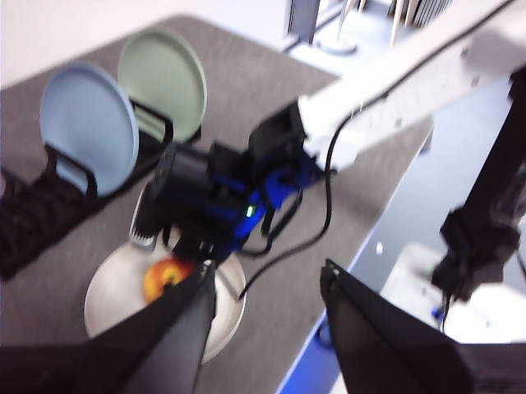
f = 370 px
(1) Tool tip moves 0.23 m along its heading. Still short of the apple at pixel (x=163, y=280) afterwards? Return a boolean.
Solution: True
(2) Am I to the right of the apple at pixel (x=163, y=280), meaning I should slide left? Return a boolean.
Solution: True
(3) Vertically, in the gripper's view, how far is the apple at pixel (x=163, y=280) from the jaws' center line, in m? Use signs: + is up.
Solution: -0.200
